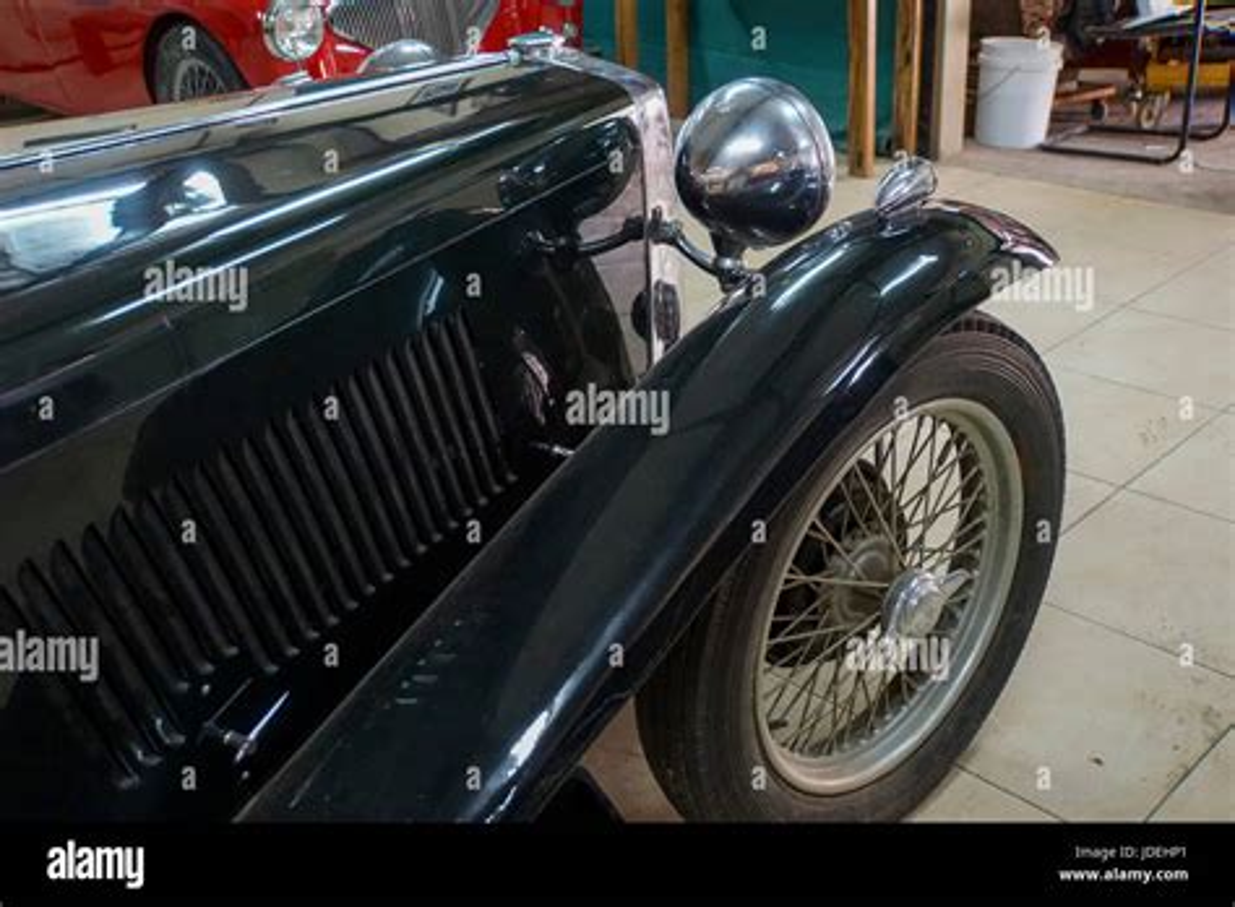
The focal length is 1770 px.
Between the two, the wheel rim seen at [887, 598] and the car tire seen at [741, 647], which is the larger? Reply in plain English.
I'd go with the car tire.

Which is closer: the black front fender seen at [642, 532], the wheel rim seen at [887, 598]? Reply in plain English.
That would be the black front fender.

